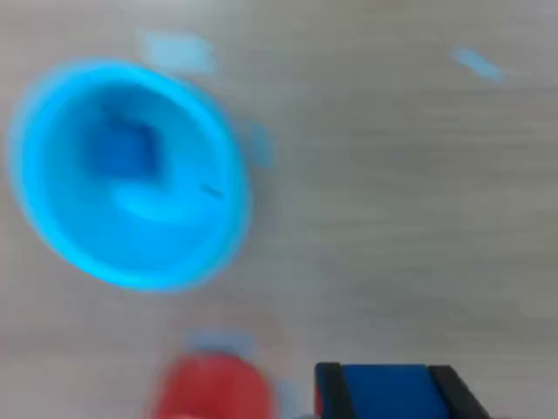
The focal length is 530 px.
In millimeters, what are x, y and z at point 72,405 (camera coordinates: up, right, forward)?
(-133, -140, 368)

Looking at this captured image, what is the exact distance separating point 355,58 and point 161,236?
142 millimetres

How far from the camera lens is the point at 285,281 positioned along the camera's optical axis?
0.331 meters

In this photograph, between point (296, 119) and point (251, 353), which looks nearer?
point (296, 119)

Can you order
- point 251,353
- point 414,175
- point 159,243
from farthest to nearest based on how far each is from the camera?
1. point 251,353
2. point 414,175
3. point 159,243

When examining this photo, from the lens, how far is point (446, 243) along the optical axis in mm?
319

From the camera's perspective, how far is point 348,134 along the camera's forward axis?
300 mm

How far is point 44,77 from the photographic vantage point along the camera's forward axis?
0.973ft

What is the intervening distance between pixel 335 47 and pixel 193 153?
0.097 meters

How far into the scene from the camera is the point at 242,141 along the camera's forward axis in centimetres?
30.4

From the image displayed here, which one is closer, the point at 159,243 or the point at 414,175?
the point at 159,243

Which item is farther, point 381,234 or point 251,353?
point 251,353

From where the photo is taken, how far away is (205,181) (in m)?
0.307

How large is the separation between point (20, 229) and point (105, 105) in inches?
4.00

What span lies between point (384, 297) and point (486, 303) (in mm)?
62

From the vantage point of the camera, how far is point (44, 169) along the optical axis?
26.3cm

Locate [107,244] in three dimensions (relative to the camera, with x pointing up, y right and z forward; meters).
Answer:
(-0.017, -0.088, 0.276)

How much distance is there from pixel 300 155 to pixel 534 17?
0.459 feet

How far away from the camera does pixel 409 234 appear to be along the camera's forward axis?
0.318 m

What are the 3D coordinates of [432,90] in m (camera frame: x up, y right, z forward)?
(0.065, 0.084, 0.291)

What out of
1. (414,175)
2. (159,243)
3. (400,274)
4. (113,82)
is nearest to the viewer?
(113,82)

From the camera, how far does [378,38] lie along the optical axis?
0.283 metres

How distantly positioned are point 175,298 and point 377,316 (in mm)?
128
